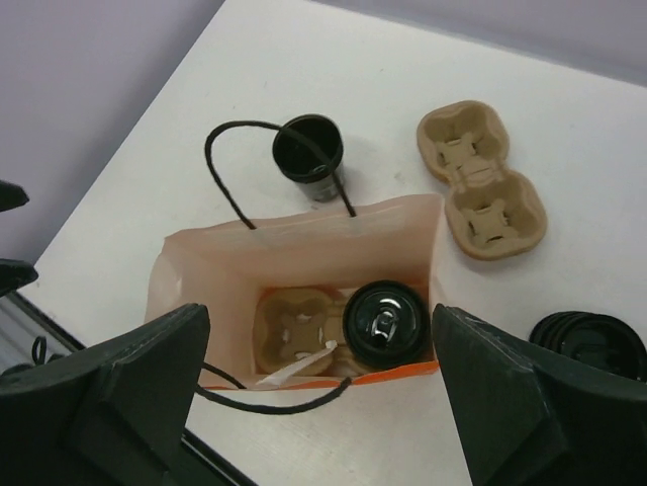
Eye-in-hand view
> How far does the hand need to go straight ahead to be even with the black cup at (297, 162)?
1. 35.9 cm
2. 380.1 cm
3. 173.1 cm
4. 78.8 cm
1. 35.9 cm
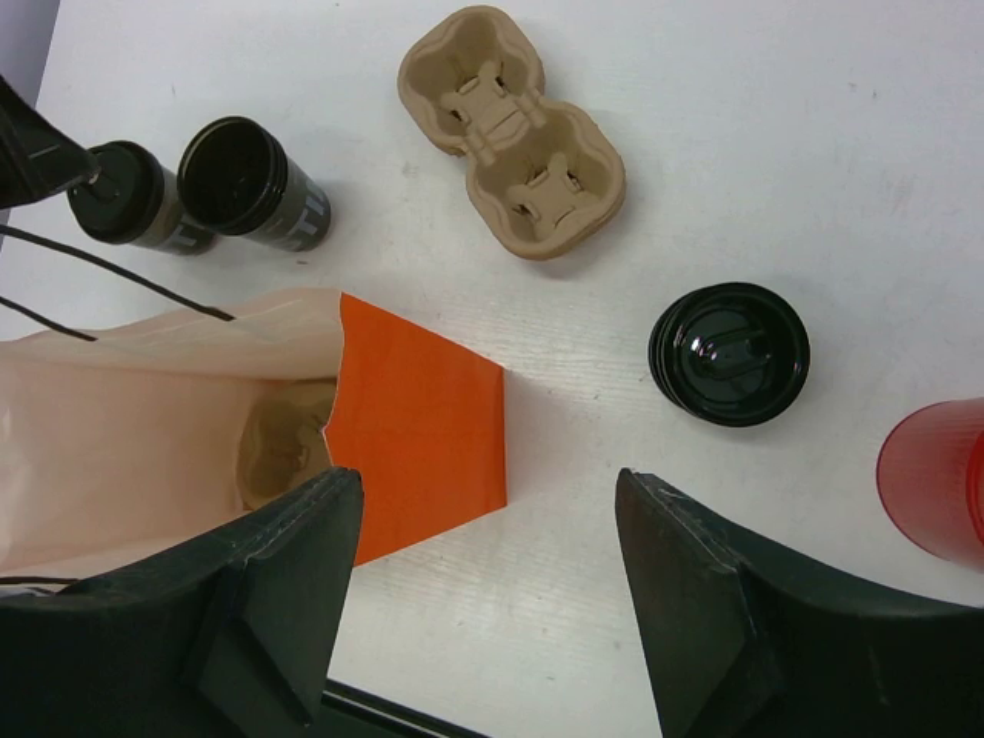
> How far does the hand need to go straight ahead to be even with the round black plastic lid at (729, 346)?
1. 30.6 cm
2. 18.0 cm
2. 18.0 cm
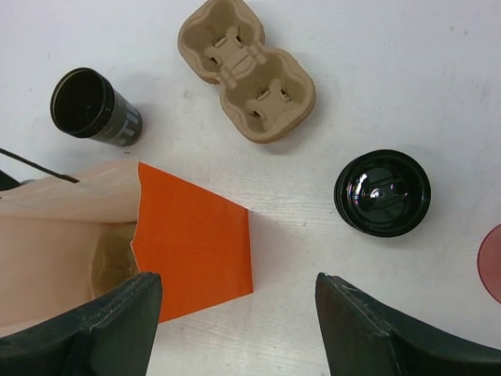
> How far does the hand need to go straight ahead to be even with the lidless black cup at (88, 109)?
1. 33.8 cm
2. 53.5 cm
1. 33.8 cm
